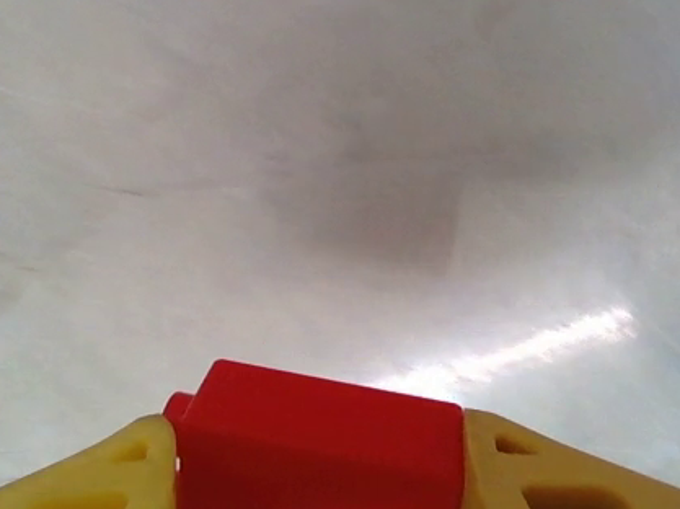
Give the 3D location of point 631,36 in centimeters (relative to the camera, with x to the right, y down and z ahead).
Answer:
(5.5, -4.1, 12.1)

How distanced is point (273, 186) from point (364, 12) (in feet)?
0.139

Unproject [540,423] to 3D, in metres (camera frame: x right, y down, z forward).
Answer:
(0.045, 0.038, 0.150)

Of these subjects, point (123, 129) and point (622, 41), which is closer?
point (622, 41)

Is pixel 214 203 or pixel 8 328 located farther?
pixel 8 328

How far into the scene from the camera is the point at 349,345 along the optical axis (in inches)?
6.01

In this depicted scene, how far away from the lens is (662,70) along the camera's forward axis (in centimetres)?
12.2

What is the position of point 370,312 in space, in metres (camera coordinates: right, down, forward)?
(0.007, 0.013, 0.149)

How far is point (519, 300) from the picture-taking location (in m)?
0.142

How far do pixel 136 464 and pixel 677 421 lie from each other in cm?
11.9

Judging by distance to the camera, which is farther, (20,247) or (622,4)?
(20,247)

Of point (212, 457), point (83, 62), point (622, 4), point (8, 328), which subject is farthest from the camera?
point (8, 328)

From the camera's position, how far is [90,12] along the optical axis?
0.138 m

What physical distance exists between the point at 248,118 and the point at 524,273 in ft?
0.225

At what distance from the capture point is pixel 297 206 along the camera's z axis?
0.144 meters

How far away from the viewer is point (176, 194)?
0.149 m

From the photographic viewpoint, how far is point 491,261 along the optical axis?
0.459 feet

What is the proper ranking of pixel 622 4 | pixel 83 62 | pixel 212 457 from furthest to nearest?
pixel 83 62 > pixel 622 4 > pixel 212 457

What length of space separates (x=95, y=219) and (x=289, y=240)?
1.95 inches

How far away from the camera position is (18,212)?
0.159m

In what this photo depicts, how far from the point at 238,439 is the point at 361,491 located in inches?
0.69

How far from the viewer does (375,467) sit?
0.281 ft

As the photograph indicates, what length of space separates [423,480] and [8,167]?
0.127 meters
